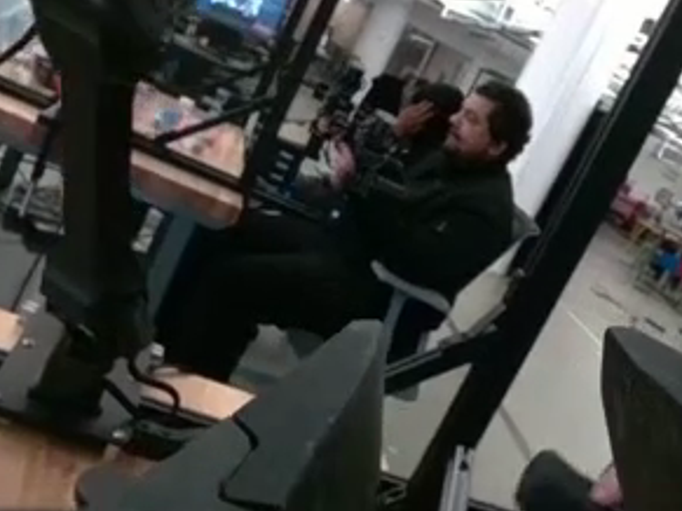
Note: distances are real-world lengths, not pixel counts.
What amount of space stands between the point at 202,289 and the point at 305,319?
29.2 centimetres

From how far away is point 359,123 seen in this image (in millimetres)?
2320

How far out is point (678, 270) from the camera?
485.8 centimetres

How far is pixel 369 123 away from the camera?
7.572 feet

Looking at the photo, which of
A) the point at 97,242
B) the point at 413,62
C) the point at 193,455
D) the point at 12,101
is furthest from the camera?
the point at 413,62

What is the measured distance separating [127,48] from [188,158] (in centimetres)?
140.3

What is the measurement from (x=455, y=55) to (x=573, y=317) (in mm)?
1948

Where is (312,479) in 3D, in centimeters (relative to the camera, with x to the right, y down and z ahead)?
(-0.2, 1.9, 6.5)

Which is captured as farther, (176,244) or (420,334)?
(420,334)

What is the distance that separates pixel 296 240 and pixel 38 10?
161.8cm

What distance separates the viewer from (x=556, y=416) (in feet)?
11.924

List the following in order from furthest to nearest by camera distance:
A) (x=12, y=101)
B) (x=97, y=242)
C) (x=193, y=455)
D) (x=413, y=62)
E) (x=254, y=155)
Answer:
(x=413, y=62) → (x=254, y=155) → (x=12, y=101) → (x=97, y=242) → (x=193, y=455)

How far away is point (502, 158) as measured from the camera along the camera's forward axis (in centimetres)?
210.1

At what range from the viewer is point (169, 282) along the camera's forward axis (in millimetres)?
1984

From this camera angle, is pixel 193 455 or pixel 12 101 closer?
pixel 193 455

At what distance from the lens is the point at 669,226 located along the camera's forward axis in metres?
4.902

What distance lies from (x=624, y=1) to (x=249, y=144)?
10.700ft

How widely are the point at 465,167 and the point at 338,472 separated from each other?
212.2cm

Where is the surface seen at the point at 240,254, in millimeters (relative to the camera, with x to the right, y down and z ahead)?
(-270, -4, 2124)

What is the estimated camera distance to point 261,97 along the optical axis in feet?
7.751

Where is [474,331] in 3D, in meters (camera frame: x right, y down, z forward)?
(0.133, 0.075, 0.743)

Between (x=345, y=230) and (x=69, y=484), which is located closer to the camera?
(x=69, y=484)

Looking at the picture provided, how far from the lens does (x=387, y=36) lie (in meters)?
5.150
